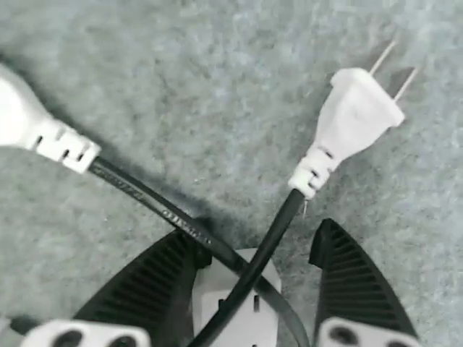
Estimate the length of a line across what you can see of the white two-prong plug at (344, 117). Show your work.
True span ≈ 2.1 cm
Edges: (327, 97), (369, 146)
Span in pixels = √((369 - 327)² + (146 - 97)²) = 65 px
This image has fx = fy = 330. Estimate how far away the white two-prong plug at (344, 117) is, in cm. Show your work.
Distance = focal length × true span / span in pixels = 330 × 2.1 / 65 = 10.7 cm
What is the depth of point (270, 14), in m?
0.097
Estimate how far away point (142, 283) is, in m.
0.091
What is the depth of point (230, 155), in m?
0.110
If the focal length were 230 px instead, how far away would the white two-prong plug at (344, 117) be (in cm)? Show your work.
Distance = focal length × true span / span in pixels = 230 × 2.1 / 65 = 7.4 cm
